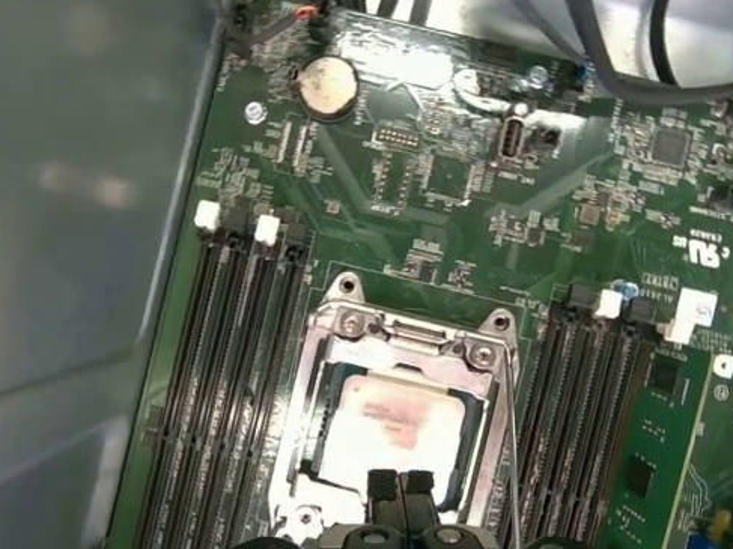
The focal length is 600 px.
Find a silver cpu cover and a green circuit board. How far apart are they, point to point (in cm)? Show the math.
Silver cpu cover: pixel (398, 391), depth ≈ 20.3 cm
Green circuit board: pixel (656, 203), depth ≈ 21.1 cm
Difference in the image plane ≈ 11.3 cm
Depth difference = 21.1 - 20.3 = 0.8 cm
Total distance = √(difference in the image plane² + depth difference²) = √(11.3² + 0.8²) = 11.3 cm
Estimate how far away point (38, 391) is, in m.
0.147
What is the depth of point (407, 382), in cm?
20.4
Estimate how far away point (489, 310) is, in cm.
21.1
